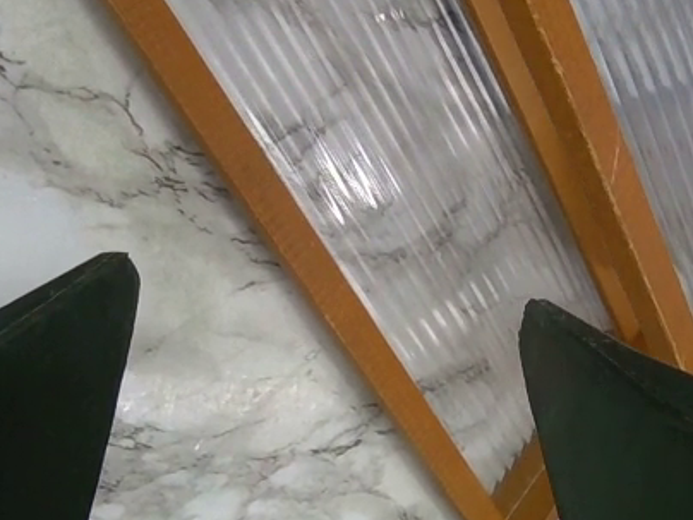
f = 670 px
(1) Tell me the distance from the viewpoint to point column 685, row 459.
Solution: From the lens, point column 685, row 459 is about 7.6 cm away.
(2) Point column 333, row 354 vs point column 96, row 411: is the first one nearer the camera?
Solution: No
(3) Report the depth value at point column 55, row 260.
Solution: The camera is separated from point column 55, row 260 by 25.9 cm.
(4) Point column 96, row 411 from point column 228, row 153, distance?
Solution: Point column 228, row 153 lies at a distance from point column 96, row 411 of about 15.8 cm.
(5) how about point column 228, row 153, is it farther than 10 cm from the camera
Solution: Yes
(6) Can you estimate how far point column 685, row 459 is from point column 445, row 308?
Solution: Between point column 445, row 308 and point column 685, row 459, the distance is 30.6 cm.
(7) Along the viewing direction, how far away is point column 445, row 308?
Solution: Point column 445, row 308 sits 38.1 cm from the camera.
(8) Taking 50 cm as the threshold, is point column 364, row 469 beyond it from the camera?
Solution: No
